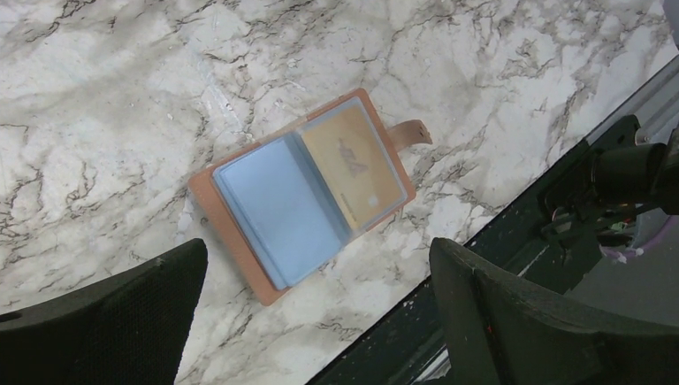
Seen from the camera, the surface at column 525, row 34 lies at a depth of forty-one centimetres.
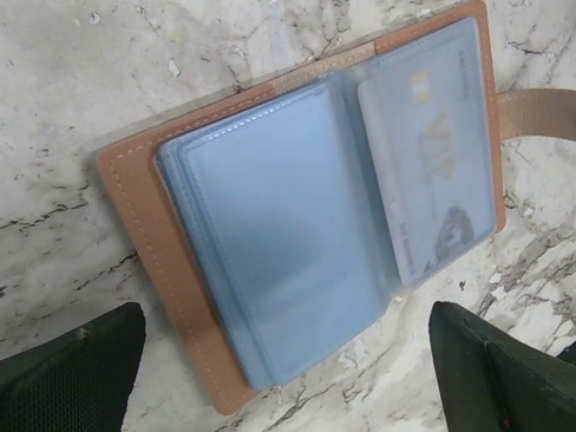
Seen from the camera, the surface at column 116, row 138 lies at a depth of fifteen centimetres.
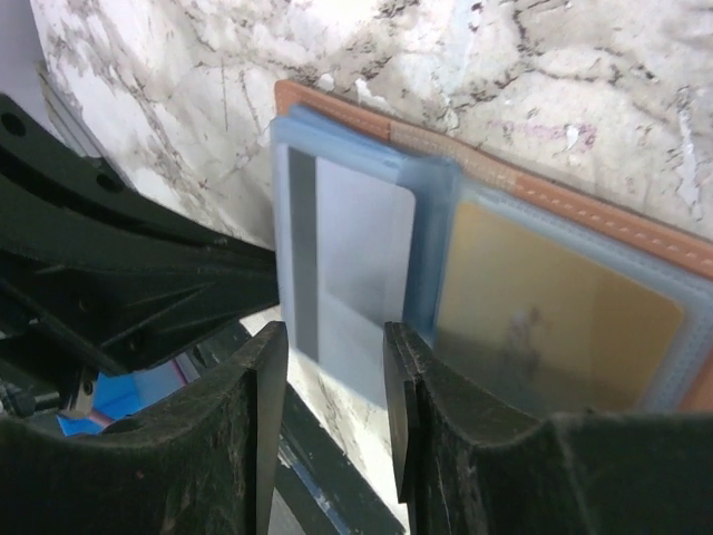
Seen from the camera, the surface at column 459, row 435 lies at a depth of six centimetres.
